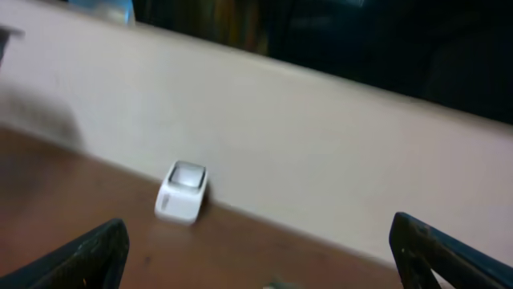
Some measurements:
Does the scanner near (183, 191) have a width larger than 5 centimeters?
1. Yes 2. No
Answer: 1.
